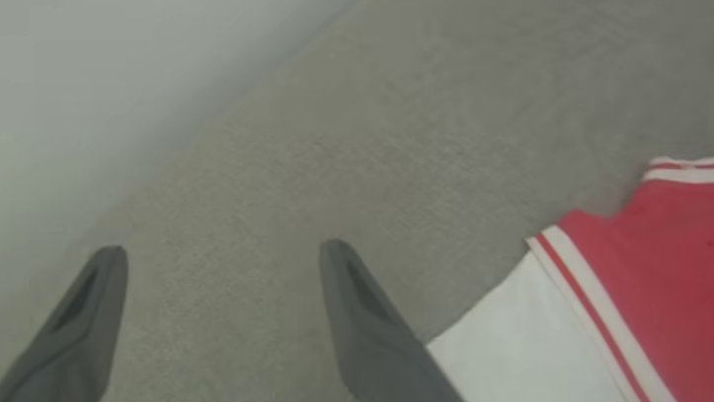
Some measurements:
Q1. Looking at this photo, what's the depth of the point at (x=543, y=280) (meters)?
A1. ~0.26 m.

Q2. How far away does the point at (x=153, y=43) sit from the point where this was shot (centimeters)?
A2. ~41 cm.

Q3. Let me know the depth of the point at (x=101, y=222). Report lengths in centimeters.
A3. ~32 cm.

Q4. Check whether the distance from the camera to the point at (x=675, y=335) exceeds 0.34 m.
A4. No.

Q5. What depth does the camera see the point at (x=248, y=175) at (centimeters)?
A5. ~32 cm.

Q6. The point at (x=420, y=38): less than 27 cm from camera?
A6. No.

